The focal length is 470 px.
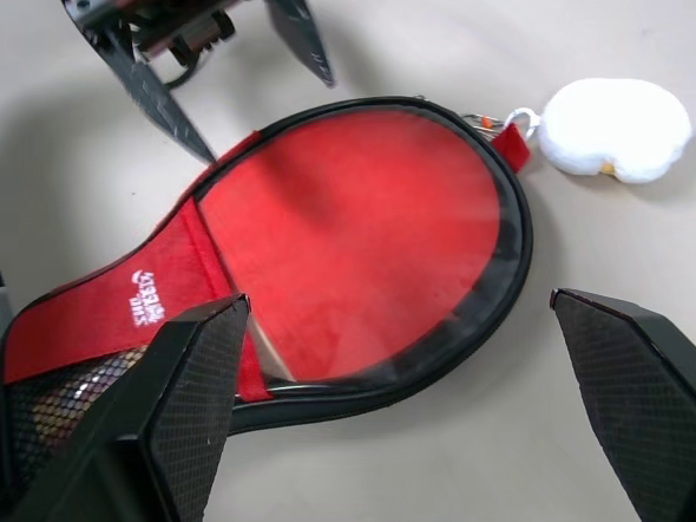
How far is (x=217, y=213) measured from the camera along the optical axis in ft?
0.771

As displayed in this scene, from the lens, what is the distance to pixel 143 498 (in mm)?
62

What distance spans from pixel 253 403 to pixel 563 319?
128 mm

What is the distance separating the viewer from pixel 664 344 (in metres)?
0.070

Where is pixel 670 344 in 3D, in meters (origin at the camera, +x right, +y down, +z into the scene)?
(0.050, 0.013, 0.070)

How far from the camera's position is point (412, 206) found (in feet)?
0.719

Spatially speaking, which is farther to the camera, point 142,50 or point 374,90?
point 374,90

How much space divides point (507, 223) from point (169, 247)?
157 millimetres

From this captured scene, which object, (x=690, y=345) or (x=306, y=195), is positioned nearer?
(x=690, y=345)

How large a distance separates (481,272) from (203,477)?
0.150 meters

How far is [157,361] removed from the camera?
7.0cm

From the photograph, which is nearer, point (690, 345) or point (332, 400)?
point (690, 345)

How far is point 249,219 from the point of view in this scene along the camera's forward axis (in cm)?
23.2

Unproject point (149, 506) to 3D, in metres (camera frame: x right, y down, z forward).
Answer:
(-0.027, 0.033, 0.062)

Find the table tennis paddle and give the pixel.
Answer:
[360, 234]

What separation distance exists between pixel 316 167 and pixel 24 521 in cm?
20.5

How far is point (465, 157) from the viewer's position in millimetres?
225

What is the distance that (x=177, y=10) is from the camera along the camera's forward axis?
0.207m
